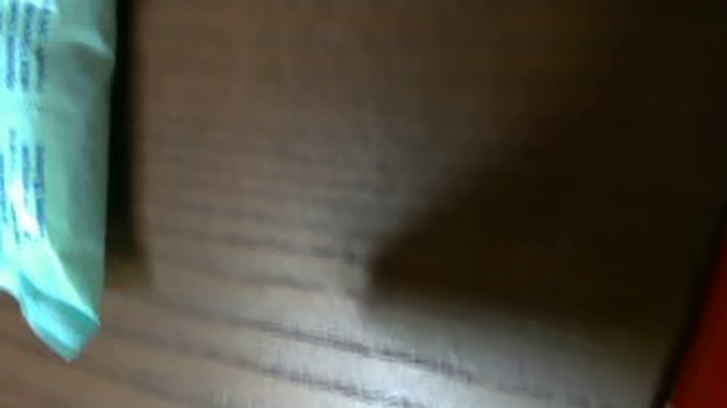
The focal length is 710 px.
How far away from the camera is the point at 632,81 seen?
4.24 inches

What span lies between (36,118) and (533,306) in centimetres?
8.6

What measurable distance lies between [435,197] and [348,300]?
0.02 m

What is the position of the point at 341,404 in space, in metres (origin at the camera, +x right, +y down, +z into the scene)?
(-0.004, 0.036, 0.128)

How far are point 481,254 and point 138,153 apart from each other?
6.4cm

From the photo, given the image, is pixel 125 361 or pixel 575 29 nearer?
pixel 575 29

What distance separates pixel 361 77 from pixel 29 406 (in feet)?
0.34

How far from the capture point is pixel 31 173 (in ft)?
0.37

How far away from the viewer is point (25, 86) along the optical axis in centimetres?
11.0

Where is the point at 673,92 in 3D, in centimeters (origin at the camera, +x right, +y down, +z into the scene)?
(4.2, -1.5, 10.7)

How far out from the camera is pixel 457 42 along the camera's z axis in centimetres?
11.2

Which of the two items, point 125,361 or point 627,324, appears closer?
point 627,324

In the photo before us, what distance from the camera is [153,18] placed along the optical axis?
0.407 ft

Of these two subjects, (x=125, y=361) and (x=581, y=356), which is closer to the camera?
(x=581, y=356)

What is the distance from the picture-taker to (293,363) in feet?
0.42

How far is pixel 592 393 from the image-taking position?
0.12 meters

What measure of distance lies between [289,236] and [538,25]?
5.2 centimetres

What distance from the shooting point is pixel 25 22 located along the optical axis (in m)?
0.11

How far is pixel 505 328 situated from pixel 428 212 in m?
0.02

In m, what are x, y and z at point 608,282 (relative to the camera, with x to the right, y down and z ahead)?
(0.036, 0.012, 0.113)

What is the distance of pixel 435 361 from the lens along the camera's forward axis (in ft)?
0.40
